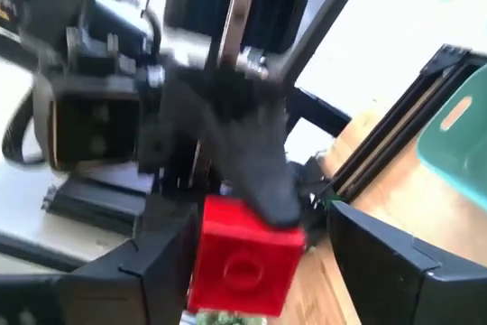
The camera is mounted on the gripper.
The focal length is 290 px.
the red block at (249, 253) separation from fingertips (cm):
1.9
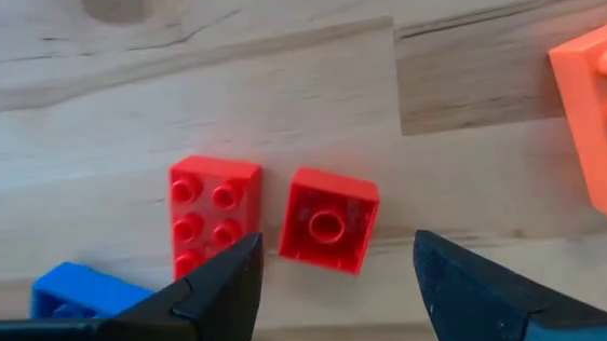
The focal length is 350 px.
the blue block at (76, 292) separation from fingertips (cm):
13.0
